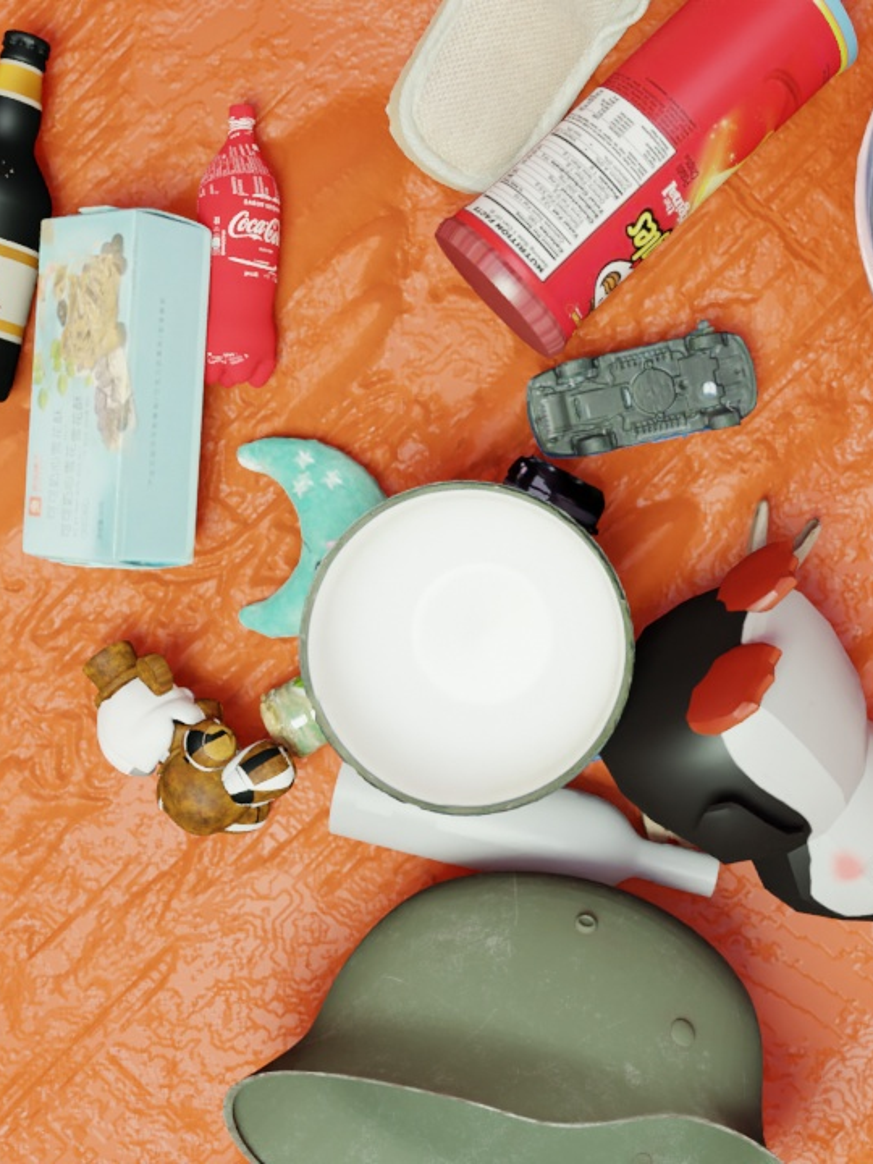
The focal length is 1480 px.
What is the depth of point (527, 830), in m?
0.731
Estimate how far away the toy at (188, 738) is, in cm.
75.0
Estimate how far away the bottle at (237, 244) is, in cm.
75.7
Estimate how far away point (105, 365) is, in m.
0.713
